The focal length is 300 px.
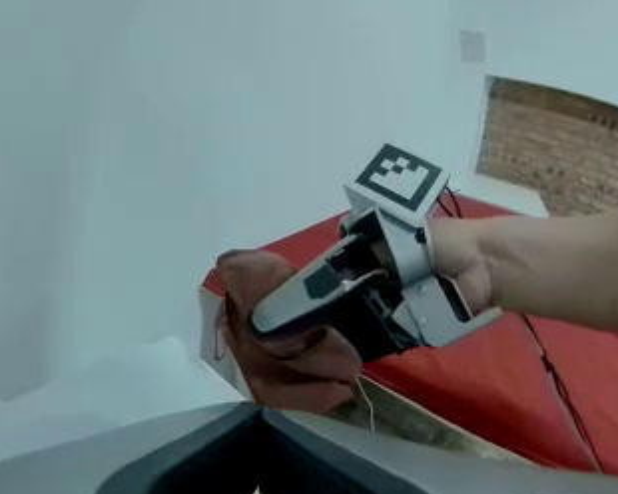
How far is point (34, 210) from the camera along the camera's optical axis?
0.918 ft

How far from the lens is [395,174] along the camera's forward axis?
0.23 m

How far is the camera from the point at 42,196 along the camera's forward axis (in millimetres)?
285

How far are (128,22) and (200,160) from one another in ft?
0.77

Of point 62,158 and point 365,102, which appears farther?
point 365,102

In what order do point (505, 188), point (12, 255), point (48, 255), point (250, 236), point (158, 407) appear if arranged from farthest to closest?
point (505, 188) > point (250, 236) > point (48, 255) > point (12, 255) > point (158, 407)

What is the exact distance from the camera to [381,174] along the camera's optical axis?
0.759 ft

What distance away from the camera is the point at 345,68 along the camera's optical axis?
0.75m

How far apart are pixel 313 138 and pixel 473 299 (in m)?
0.59

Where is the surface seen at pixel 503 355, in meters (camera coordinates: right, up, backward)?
(0.324, -0.168, -0.447)

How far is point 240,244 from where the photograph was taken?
0.62 m

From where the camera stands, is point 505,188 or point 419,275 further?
point 505,188

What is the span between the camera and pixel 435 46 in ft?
4.15

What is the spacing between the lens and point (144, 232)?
42.5 centimetres

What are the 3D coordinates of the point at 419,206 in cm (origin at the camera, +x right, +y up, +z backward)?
(8.0, 3.0, -21.9)

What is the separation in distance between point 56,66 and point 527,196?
6.871 feet

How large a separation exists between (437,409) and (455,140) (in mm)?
1883

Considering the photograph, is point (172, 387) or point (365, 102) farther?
point (365, 102)

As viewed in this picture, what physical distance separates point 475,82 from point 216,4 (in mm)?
1928

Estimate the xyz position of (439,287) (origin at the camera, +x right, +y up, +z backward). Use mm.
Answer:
(97, -29, -220)

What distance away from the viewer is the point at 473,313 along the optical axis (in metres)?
0.23

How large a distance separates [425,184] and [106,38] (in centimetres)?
40.8

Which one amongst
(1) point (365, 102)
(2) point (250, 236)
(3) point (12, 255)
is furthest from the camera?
(1) point (365, 102)
